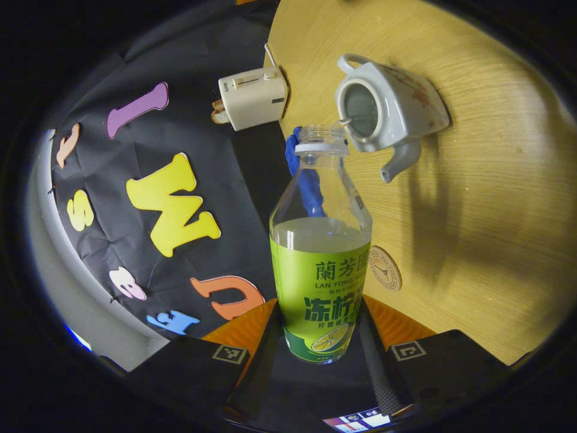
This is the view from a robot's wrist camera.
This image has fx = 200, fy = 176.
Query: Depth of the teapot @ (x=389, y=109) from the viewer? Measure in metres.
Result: about 0.078 m
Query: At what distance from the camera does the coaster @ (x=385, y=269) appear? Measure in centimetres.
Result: about 28.5 cm
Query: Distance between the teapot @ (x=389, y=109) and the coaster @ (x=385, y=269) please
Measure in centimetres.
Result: about 29.1 cm
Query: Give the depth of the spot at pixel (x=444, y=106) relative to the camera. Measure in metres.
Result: about 0.082 m
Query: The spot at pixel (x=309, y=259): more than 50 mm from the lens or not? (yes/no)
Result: yes
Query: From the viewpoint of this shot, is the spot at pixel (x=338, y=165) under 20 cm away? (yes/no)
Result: yes
